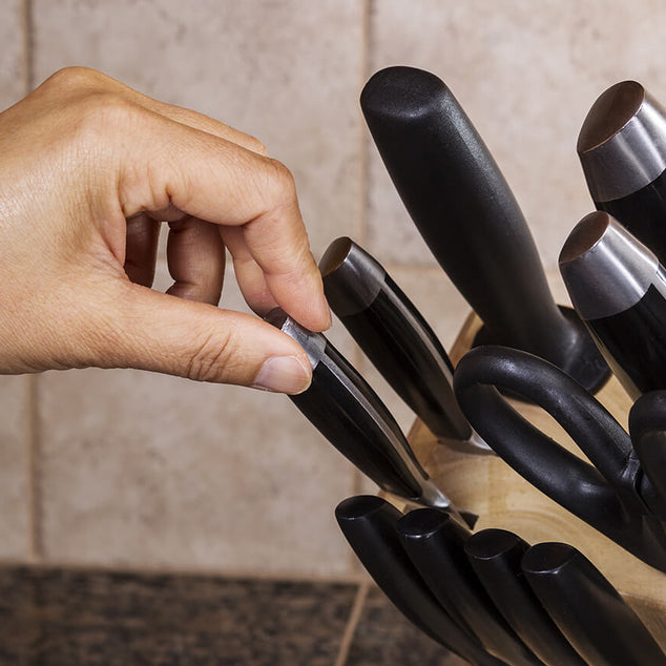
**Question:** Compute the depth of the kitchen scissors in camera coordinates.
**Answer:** Around 15.4 in.

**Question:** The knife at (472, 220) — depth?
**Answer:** Around 17.0 in.

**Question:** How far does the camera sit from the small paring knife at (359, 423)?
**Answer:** Around 17.4 in.

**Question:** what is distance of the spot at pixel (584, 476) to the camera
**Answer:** Around 16.5 in.

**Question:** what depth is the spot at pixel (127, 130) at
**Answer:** Around 16.8 in.

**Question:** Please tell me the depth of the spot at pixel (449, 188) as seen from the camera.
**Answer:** Around 16.7 in.

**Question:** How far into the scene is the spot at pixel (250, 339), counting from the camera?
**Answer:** Around 16.9 in.

